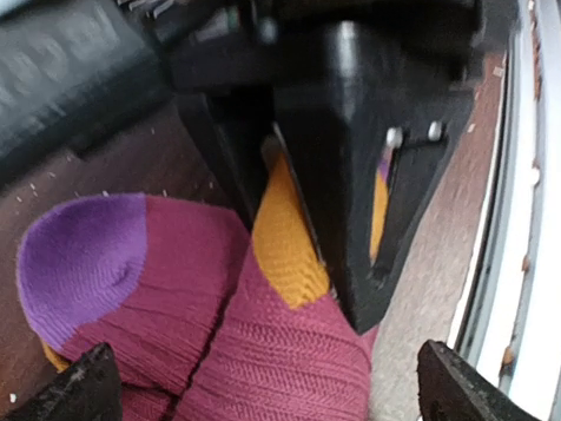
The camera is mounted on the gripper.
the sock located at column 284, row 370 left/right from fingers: Right: 0.004 m
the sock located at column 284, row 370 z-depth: 0.090 m
